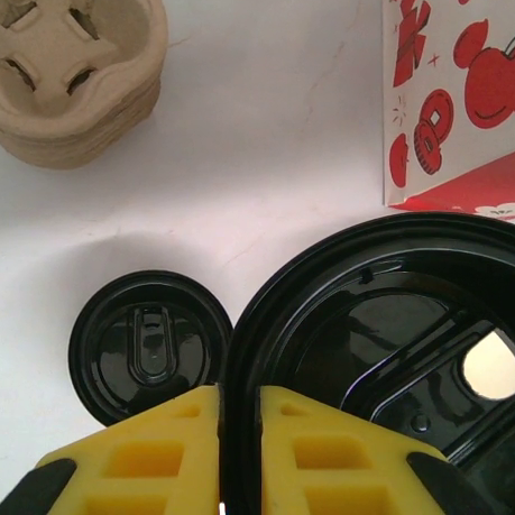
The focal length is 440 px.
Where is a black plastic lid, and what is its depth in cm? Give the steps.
Position in the image: (149, 336)
Edge pixels: (70, 369), (222, 308)
Size in the image = sqrt((222 - 70)^2 + (369 - 308)^2) = 164 px
Actual size ≈ 8.6 cm
Distance = focal length * actual size / size in the image = 440 * 8.6 / 164 = 23.1 cm
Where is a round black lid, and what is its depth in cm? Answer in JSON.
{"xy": [366, 324], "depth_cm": 10.6}
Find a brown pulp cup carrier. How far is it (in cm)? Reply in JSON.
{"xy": [52, 60], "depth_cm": 24.4}
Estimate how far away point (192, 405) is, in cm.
8.2
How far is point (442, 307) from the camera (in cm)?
10.4
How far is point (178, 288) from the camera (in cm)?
25.3
